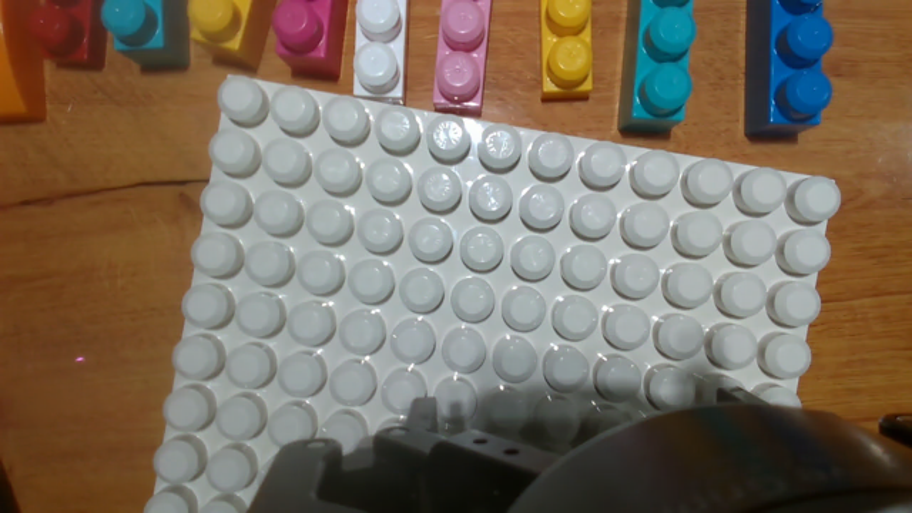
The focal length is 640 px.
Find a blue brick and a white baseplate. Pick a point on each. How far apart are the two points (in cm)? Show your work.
Blue brick: at (790, 30), depth: about 37.3 cm
White baseplate: at (539, 389), depth: about 39.9 cm
Offset across the image: about 25.5 cm
Depth offset = 39.9 - 37.3 = 2.6 cm
Total distance = sqrt(offset across the image^2 + depth offset^2) = sqrt(25.5^2 + 2.6^2) = 25.6 cm
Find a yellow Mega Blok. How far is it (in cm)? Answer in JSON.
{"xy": [572, 42], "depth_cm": 38.8}
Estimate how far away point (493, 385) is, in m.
0.400
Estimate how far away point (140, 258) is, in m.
0.426
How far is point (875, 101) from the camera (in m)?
0.421
